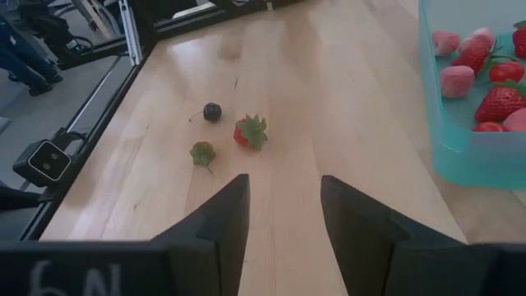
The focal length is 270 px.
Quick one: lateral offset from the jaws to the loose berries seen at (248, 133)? Left: 2.6cm.
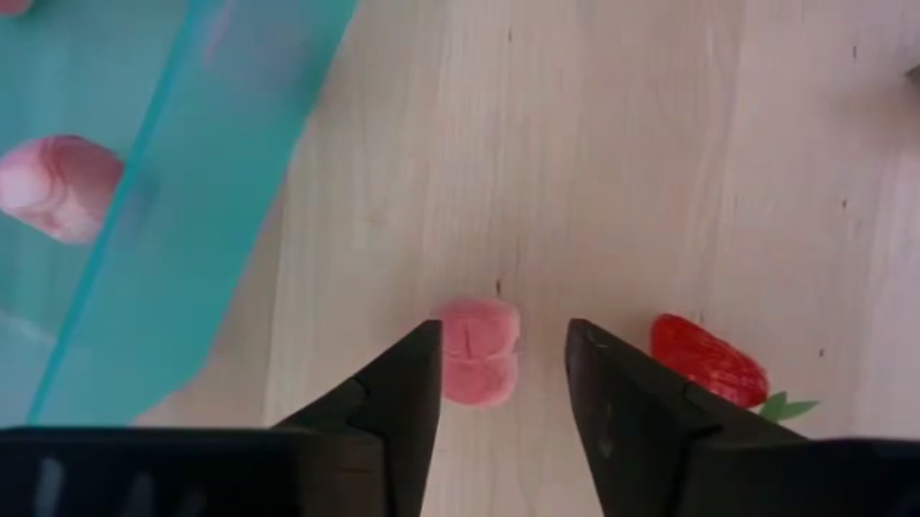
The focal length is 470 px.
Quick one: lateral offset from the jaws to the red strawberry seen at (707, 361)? Right: 5.6cm.
